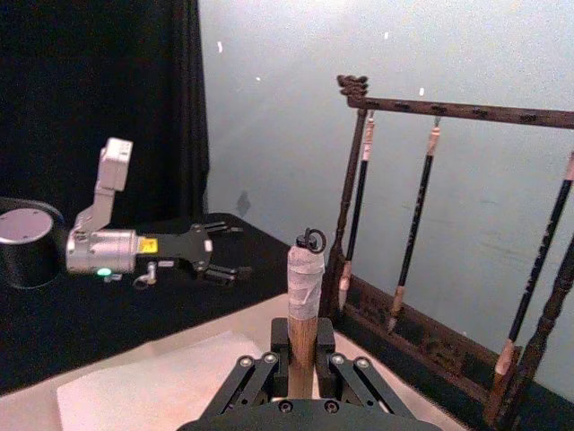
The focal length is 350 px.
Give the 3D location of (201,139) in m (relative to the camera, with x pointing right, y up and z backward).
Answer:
(-0.256, 0.233, -1.081)

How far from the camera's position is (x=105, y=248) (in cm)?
42.8

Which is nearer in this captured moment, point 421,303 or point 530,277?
point 530,277

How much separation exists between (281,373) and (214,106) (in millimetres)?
992

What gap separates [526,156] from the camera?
44.8cm

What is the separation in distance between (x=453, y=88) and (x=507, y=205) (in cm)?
18.1

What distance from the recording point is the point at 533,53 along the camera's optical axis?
42.6cm

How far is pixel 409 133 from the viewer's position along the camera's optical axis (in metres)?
0.568

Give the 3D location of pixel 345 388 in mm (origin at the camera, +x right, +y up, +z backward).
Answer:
(21, -61, -124)

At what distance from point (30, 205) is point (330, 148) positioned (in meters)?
0.504

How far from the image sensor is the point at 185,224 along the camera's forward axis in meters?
0.933

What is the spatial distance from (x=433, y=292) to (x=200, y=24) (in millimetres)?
944

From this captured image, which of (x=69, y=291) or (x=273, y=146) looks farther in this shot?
(x=273, y=146)

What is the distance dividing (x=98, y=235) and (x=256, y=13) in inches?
25.56

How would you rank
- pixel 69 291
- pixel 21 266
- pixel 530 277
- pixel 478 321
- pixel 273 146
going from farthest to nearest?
pixel 273 146 > pixel 69 291 > pixel 478 321 > pixel 21 266 > pixel 530 277

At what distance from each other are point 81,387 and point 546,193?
599 millimetres

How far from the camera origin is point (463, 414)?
41.0cm

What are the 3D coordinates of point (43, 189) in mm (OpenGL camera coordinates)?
(-633, 68, -917)

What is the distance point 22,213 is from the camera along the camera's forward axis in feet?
1.334

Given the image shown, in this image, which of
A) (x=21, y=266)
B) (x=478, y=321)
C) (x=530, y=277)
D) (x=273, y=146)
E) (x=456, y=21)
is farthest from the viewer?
(x=273, y=146)

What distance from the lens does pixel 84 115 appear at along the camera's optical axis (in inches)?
36.30

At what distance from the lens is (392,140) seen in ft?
1.951

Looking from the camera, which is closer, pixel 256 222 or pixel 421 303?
pixel 421 303
